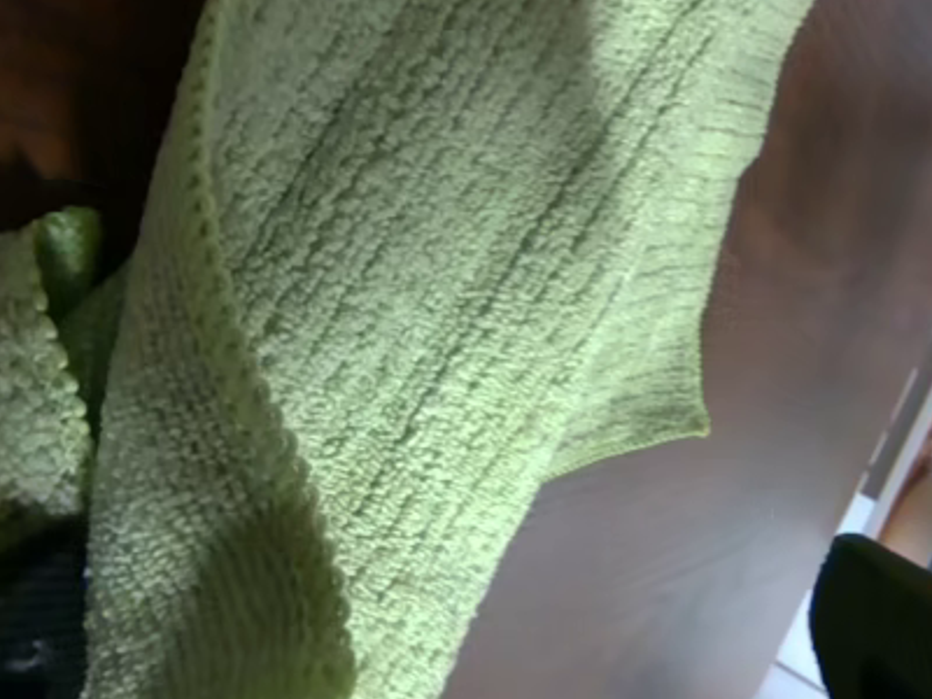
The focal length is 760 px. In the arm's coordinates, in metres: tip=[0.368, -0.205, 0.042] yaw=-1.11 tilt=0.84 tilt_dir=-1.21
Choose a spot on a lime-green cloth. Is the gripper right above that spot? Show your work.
Lime-green cloth: pixel (413, 280)
Where the gripper would land: (208, 393)
Gap right in the image ≈ 0.029 m
Gap up in the image ≈ 0.018 m
Image right, in the arm's axes = (cos(yaw), sin(yaw)) = (cos(-1.11), sin(-1.11)) = (0.445, -0.896)
Image up, in the arm's axes = (-sin(yaw), cos(yaw)) = (0.896, 0.445)
Move = gap right × image right + gap up × image up = 0.029 × (0.445, -0.896) + 0.018 × (0.896, 0.445) = (0.029, -0.018) m
Target = tip + move = (0.368, -0.205) + (0.029, -0.018) = (0.397, -0.223) m
Distance to move = √(0.029² + (-0.018)²) = 0.034 m
Lined up (within 0.02 m)? 0.034 ≥ 0.02, so no
